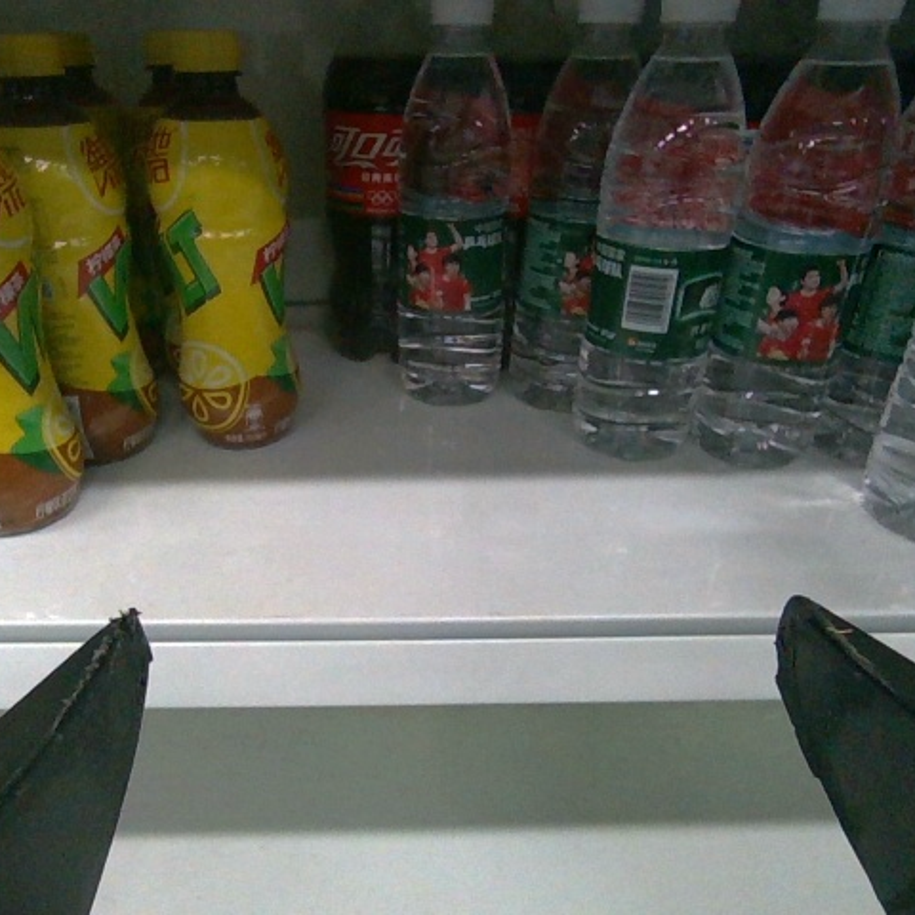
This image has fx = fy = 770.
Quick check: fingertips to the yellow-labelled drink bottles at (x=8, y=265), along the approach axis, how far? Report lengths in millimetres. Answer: Around 226 mm to go.
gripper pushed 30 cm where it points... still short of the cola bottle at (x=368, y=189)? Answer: yep
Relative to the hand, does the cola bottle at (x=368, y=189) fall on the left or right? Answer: That's left.
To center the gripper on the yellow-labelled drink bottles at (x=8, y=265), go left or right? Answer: That's left.
